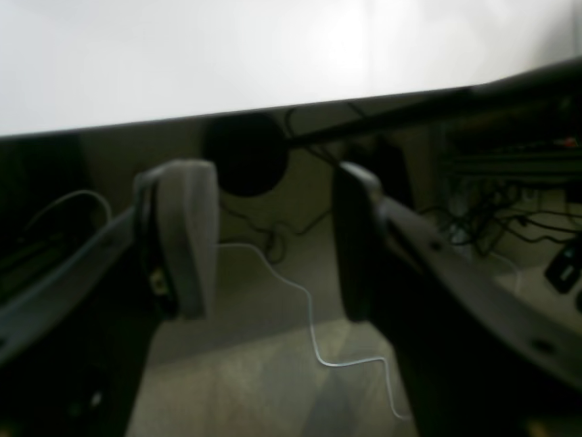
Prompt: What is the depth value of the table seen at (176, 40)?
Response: It's roughly 0.186 m from the lens.

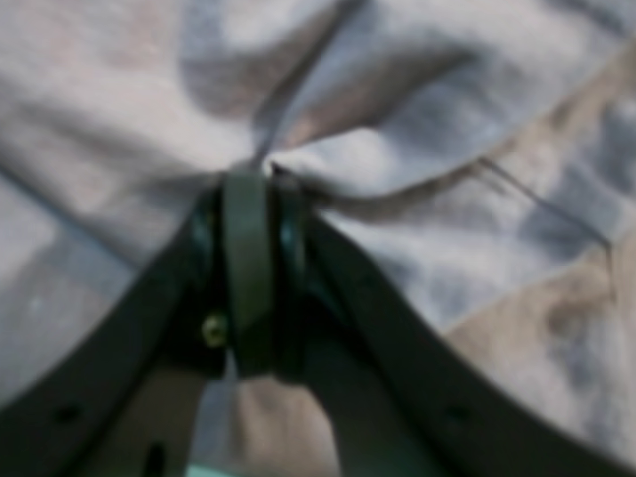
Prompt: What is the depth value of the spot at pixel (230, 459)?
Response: It's roughly 0.117 m from the lens.

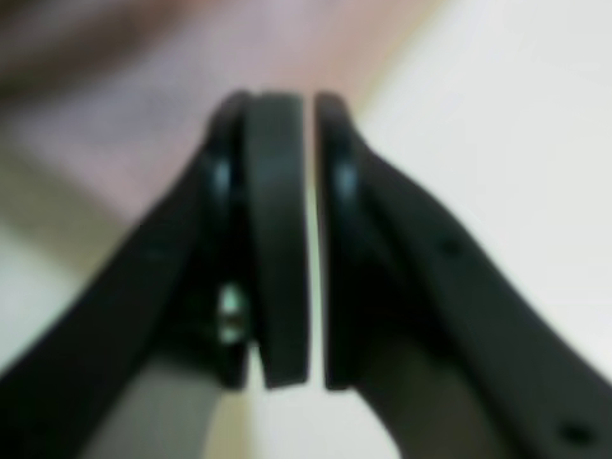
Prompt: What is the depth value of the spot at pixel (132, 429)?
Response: It's roughly 0.066 m from the lens.

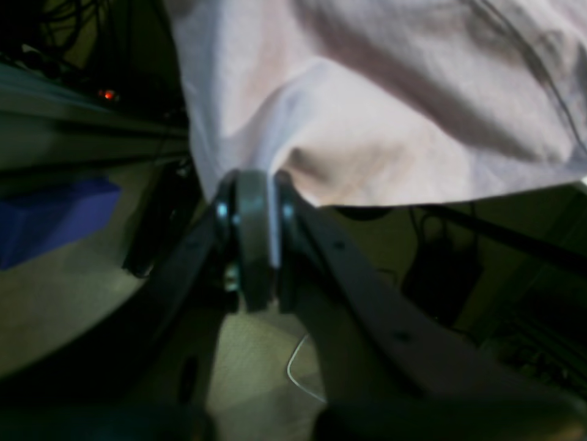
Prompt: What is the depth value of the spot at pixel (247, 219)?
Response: It's roughly 0.090 m from the lens.

